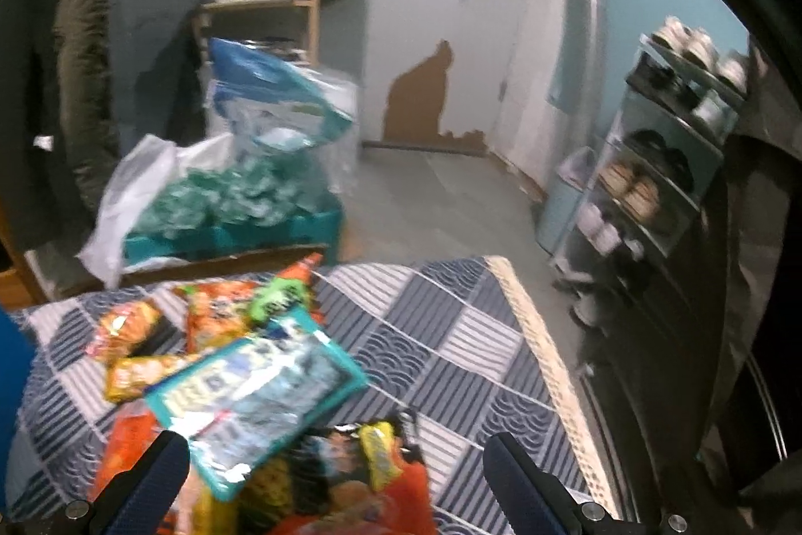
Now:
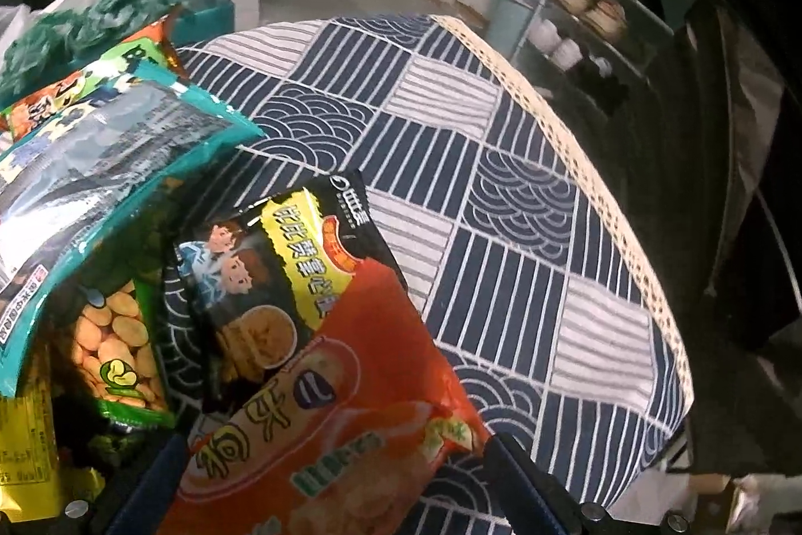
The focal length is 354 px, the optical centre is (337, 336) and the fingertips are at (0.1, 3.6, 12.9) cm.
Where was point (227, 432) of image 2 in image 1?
[324, 520]
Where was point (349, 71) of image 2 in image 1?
[423, 318]
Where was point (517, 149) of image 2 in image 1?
[521, 387]
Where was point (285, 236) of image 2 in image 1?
[372, 446]
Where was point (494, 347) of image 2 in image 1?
[475, 515]
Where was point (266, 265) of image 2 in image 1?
[360, 460]
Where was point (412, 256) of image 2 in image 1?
[437, 460]
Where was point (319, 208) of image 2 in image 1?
[391, 432]
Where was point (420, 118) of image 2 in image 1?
[461, 362]
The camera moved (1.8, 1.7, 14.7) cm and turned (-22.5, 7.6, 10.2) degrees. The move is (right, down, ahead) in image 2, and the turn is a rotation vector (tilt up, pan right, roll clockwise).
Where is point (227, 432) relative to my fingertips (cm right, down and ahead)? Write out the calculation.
In image 1: (324, 520)
Lens distortion: too large to triangulate
Estimated depth ≈ 11.2 cm
Right of the camera ≈ -3.7 cm
Down from the camera ≈ 3.2 cm
From the fingertips = (right, down, depth) - fingertips = (-3.7, 3.2, 11.2) - (0.1, 3.6, 12.9) = (-3.8, -0.4, -1.7) cm
Is that point where the fingertips would close? maybe
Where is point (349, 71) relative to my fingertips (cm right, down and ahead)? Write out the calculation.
In image 1: (423, 318)
Lens distortion: too large to triangulate
Estimated depth ≈ 20.6 cm
Right of the camera ≈ 0.8 cm
Down from the camera ≈ -19.5 cm
From the fingertips = (right, down, depth) - fingertips = (0.8, -19.5, 20.6) - (0.1, 3.6, 12.9) = (0.7, -23.1, 7.7) cm
Is that point where the fingertips would close? no
